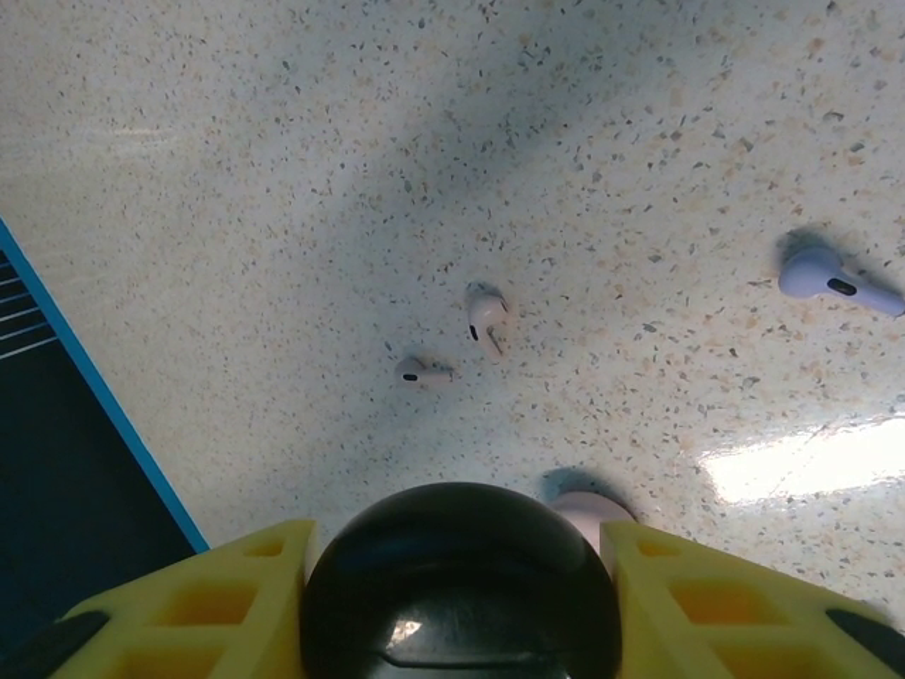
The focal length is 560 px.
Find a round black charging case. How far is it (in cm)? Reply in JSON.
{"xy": [460, 594], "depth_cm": 7.0}
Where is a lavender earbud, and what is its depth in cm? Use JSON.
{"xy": [832, 279], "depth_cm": 15.4}
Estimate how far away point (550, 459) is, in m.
0.26
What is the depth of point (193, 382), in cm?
43.6
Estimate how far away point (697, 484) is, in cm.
21.8
